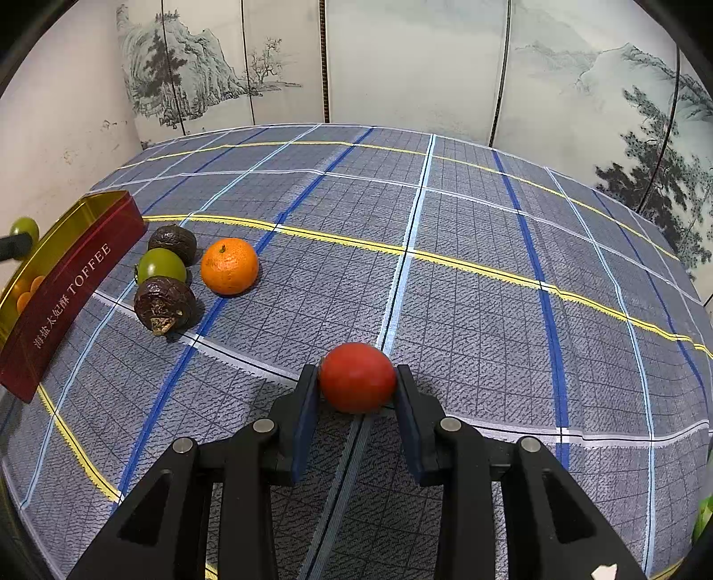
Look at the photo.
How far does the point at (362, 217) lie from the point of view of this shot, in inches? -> 8.4 in
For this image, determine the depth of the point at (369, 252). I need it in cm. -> 18.6 cm
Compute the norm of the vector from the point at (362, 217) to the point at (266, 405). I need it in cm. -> 15.9 cm
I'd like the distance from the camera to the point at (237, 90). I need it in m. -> 0.844 m
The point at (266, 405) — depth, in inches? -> 4.7 in
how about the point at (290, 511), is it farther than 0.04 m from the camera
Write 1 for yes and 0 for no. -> 1
